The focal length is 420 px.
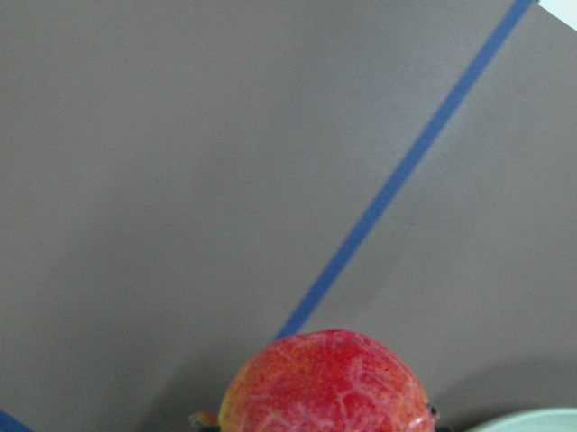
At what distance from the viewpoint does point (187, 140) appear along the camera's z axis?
0.258m

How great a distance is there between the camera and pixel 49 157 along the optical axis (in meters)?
0.252

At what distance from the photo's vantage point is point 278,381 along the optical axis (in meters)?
0.154

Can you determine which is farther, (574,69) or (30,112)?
(574,69)

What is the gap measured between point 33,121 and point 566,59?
34.7 cm

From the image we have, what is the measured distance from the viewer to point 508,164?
272mm

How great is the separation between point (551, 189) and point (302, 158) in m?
0.166

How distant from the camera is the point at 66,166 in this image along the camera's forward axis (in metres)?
0.252

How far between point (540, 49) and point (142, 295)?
0.305 meters

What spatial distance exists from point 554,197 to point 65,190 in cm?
31.2

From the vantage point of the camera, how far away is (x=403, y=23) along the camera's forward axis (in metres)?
0.272

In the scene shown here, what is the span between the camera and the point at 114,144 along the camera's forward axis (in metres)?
0.255

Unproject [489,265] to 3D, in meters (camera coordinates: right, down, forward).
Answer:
(0.129, 0.033, 0.268)

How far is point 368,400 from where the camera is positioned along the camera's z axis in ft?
0.478

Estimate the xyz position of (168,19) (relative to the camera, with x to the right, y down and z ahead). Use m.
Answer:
(-0.076, -0.123, 0.261)

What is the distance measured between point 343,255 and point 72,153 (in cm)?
17.8

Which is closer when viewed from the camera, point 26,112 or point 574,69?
point 26,112

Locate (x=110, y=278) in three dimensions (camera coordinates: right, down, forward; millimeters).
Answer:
(-107, 39, 250)

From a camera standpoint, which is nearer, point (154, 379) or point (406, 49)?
point (154, 379)

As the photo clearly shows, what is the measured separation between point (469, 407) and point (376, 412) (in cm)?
15.4

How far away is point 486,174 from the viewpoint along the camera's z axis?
27.1 centimetres
